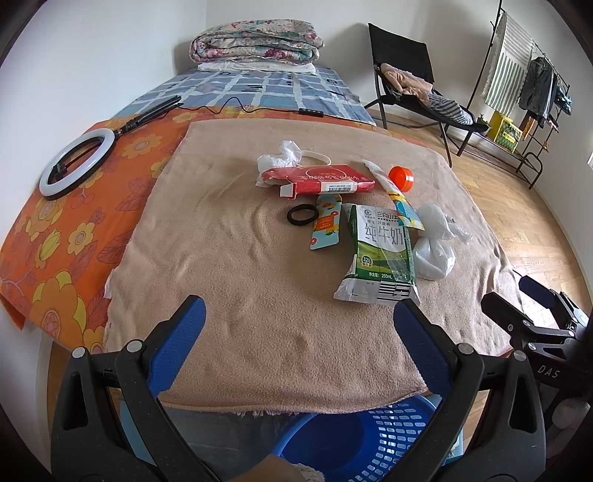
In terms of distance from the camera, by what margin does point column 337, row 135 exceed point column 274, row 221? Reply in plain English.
Estimated 17.1 cm.

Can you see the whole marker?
no

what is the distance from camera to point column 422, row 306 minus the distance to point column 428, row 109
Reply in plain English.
Approximately -54.8 cm.

